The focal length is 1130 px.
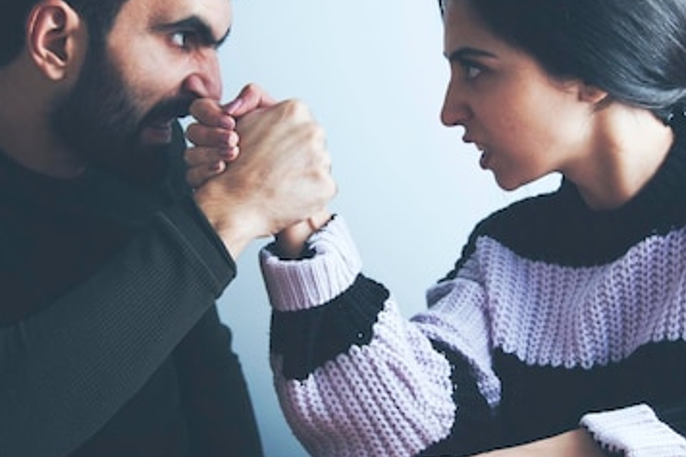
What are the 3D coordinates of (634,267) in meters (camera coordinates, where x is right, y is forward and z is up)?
(0.34, 1.32, -0.05)

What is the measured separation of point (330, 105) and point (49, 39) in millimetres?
480

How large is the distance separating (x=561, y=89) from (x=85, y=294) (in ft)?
1.92

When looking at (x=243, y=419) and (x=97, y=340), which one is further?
(x=243, y=419)

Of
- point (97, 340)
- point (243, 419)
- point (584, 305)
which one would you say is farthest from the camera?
point (243, 419)

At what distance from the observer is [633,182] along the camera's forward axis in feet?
4.44

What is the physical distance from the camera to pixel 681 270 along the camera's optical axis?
129 centimetres

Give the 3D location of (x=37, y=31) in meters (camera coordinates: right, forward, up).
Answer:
(-0.38, 1.39, 0.24)

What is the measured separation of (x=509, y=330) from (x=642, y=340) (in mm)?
189

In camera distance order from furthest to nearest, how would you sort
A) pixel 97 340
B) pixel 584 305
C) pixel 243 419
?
pixel 243 419 → pixel 584 305 → pixel 97 340

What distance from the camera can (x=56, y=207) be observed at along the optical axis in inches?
57.0

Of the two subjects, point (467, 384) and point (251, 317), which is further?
point (251, 317)

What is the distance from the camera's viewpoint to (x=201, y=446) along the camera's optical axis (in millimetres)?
1677

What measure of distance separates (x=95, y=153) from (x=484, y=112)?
496 millimetres

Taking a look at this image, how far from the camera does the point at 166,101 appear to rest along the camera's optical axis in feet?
4.69

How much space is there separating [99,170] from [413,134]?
1.63 ft

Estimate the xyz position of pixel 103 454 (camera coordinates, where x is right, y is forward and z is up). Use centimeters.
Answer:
(-33, 154, -31)

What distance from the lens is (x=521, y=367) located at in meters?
1.40

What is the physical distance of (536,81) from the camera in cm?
130

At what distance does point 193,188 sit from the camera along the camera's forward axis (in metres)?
1.36

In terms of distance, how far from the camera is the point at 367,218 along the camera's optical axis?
175cm

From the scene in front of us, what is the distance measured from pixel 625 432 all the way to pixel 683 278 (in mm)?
254

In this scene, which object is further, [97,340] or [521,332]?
[521,332]
